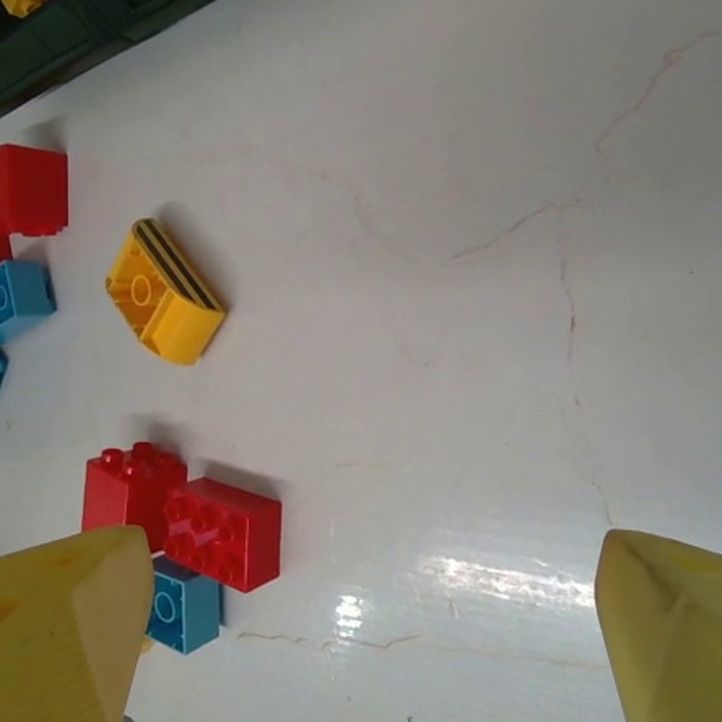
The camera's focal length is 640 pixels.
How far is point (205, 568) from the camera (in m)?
0.257
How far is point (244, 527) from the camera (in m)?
0.245
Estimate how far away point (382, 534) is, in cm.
23.1
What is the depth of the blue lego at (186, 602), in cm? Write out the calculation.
Real size: about 3.3 cm
Edge pixels: (182, 652), (189, 571)
Size in pixels = sqrt((189 - 182)^2 + (652 - 571)^2) = 81 px
Distance = focal length * real size / size in pixels = 640 * 3.3 / 81 = 26.1 cm
